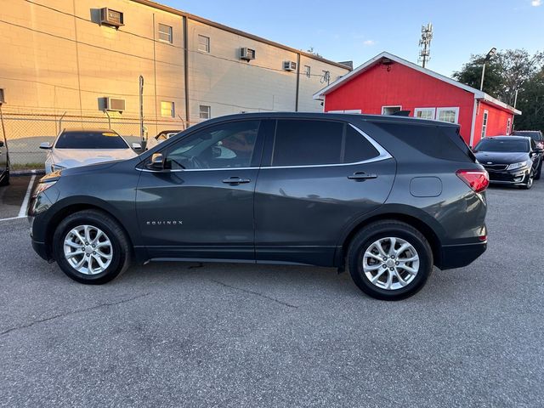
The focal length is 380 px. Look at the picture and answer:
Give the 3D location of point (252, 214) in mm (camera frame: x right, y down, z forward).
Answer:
(-185, 103, 3678)

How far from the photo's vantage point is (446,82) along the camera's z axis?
16641 mm

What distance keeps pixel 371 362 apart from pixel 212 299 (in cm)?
159

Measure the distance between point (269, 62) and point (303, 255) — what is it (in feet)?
74.3

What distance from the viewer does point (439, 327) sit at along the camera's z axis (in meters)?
3.19

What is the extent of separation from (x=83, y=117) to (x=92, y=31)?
3.47 meters

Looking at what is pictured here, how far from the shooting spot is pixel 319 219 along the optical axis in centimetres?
363

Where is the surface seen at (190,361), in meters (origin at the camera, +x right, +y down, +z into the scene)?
(-0.57, 1.10, 2.66)

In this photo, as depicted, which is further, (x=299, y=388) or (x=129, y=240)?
(x=129, y=240)

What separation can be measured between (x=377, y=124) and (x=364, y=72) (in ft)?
52.7

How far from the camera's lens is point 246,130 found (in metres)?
3.85

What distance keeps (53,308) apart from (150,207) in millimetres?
1223

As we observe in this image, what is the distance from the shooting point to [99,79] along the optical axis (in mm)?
15969

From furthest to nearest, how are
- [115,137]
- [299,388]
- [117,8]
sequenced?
[117,8] → [115,137] → [299,388]

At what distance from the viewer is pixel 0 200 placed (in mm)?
8320

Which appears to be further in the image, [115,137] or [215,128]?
[115,137]

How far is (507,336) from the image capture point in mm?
3057

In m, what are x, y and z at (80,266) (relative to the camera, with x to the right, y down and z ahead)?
(-1.96, 0.64, 3.90)

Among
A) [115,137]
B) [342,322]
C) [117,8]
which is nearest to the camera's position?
[342,322]

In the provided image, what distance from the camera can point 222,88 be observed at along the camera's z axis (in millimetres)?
21453

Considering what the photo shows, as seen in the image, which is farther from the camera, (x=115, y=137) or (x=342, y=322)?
(x=115, y=137)

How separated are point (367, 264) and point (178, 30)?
1837 centimetres

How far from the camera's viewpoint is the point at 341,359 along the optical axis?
271cm
